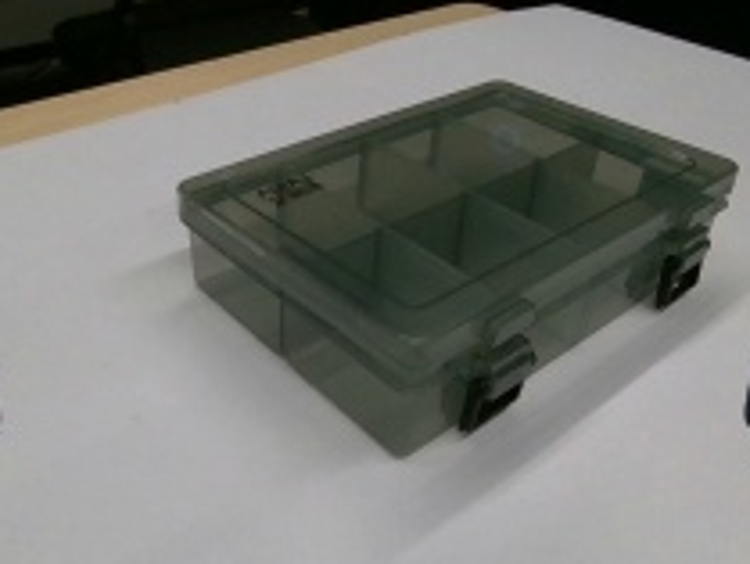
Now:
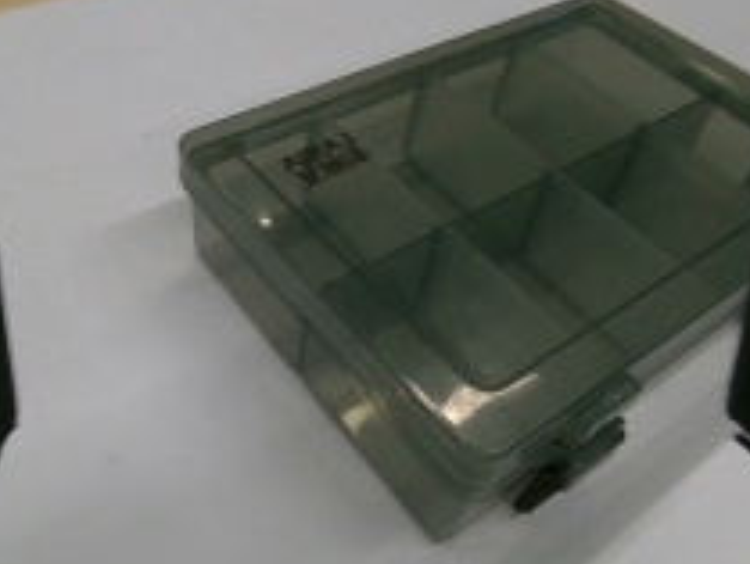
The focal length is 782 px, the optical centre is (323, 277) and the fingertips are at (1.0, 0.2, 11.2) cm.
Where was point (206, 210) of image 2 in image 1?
[200, 233]
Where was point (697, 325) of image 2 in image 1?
[576, 269]
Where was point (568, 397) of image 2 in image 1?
[476, 307]
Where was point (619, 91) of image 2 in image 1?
[518, 141]
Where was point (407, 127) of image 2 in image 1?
[358, 175]
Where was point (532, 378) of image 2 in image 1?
[449, 299]
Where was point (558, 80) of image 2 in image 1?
[472, 138]
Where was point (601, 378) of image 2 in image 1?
[500, 296]
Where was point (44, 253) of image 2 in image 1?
[71, 293]
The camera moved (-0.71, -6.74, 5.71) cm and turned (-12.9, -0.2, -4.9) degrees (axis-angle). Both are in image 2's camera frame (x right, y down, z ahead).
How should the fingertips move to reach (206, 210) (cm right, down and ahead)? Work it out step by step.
In image 1: (200, 233)
Lens distortion: small
Without the rotation = (200, 233) rotated by (12.9, 0.2, 4.9) degrees = (210, 40)
Disparity in y = 40 − 210 = -170 px
Pixels from centre = 40 − 277 = -237 px
Depth = (focal length × move down − pixels from centre × move ahead) / disparity = (782 × (-6.74) − (-237) × 5.71) / (-170) = (-5270.68 − (-1353.27)) / (-170) = -3917.41 / (-170) = 23.0 cm
Right of the camera = (x − centre x) × depth / focal length = (206 − 323) × 23.0 / 782 = -3.4 cm
Down from the camera = (y − centre y) × depth / focal length = (210 − 277) × 23.0 / 782 = -2.0 cm
Offset = (right, down, depth) − fingertips = (-3.4, -2.0, 23.0) − (1.0, 0.2, 11.2) = (-4.4, -2.2, 11.8) cm
Would closing now pinch that exact spot? no
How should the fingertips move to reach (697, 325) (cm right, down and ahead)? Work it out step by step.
In image 1: (576, 269)
Lens distortion: small
Without the rotation = (576, 269) rotated by (12.9, 0.2, 4.9) degrees = (593, 112)
Disparity in y = 112 − 325 = -213 px
Pixels from centre = 112 − 277 = -165 px
Depth = (focal length × move down − pixels from centre × move ahead) / disparity = (782 × (-6.74) − (-165) × 5.71) / (-213) = (-5270.68 − (-942.15)) / (-213) = -4328.53 / (-213) = 20.3 cm
Right of the camera = (x − centre x) × depth / focal length = (697 − 323) × 20.3 / 782 = 9.7 cm
Down from the camera = (y − centre y) × depth / focal length = (325 − 277) × 20.3 / 782 = 1.2 cm
Offset = (right, down, depth) − fingertips = (9.7, 1.2, 20.3) − (1.0, 0.2, 11.2) = (8.7, 1.0, 9.1) cm
Would closing now pinch that exact spot? no
